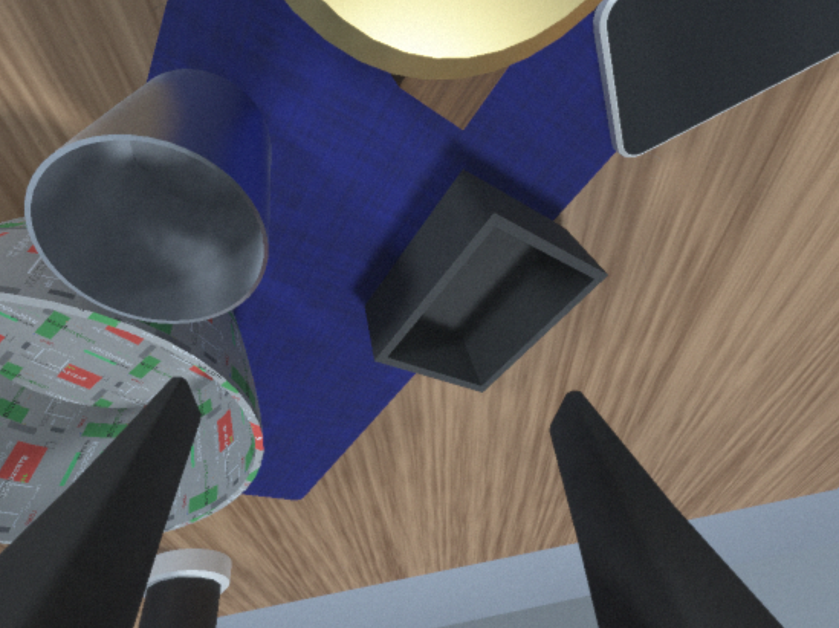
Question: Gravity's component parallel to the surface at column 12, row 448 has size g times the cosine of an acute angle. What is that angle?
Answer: Approx. 16°

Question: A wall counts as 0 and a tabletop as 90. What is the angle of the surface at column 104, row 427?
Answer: Approx. 18°

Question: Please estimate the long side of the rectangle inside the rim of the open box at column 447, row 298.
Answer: Approx. 0.088 m

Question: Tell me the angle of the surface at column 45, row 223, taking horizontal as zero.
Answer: Approx. 89°

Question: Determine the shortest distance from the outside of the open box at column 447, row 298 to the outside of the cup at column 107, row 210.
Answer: Approx. 0.081 m

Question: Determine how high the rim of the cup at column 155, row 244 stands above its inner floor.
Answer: Approx. 0.074 m

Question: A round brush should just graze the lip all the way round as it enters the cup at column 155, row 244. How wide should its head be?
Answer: Approx. 0.060 m

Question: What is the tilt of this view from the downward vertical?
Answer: Approx. 45°

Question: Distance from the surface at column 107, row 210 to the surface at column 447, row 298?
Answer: Approx. 0.177 m

